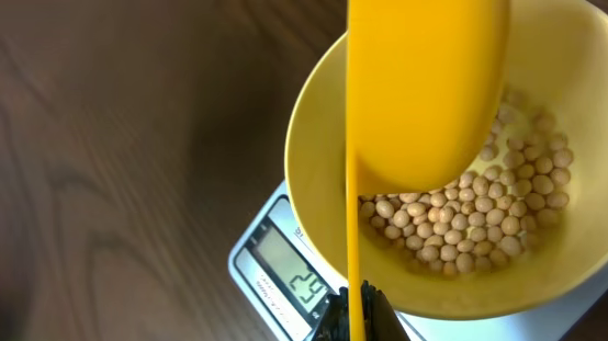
The estimated width of the small display is 0.7 inches.
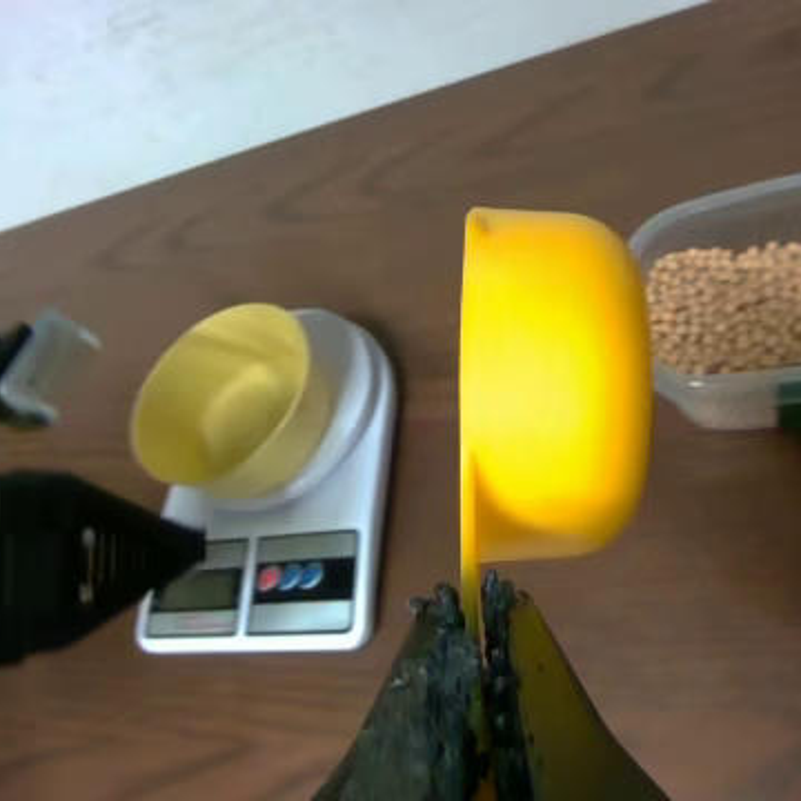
The estimated width of the yellow scoop at (555, 341) is 1.1 inches.
